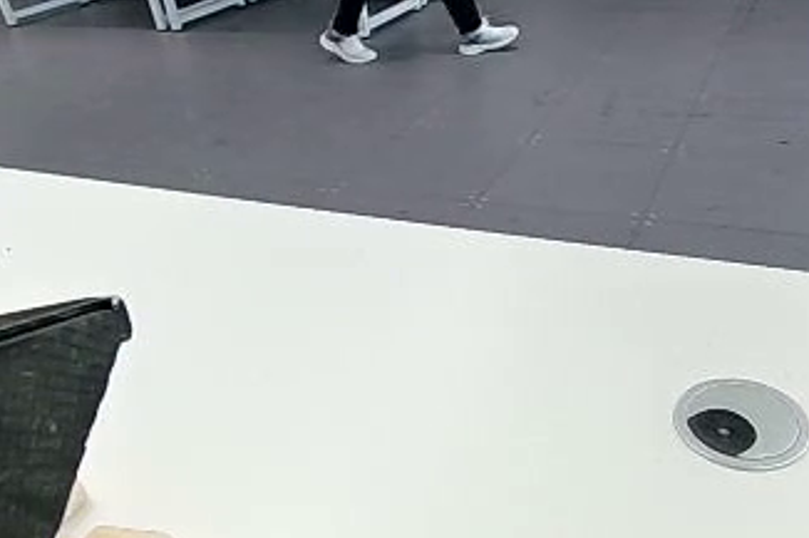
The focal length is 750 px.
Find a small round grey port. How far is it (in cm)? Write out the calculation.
Pixel: (740, 425)
Endpoints: (676, 425), (807, 425)
Size in the image = 807 - 676 = 131 px
Actual size ≈ 5.6 cm
Distance from the camera = focal length * actual size / size in the image = 750 * 5.6 / 131 = 32.1 cm
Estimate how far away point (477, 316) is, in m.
0.418
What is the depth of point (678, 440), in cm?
33.0
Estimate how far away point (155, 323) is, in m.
0.456
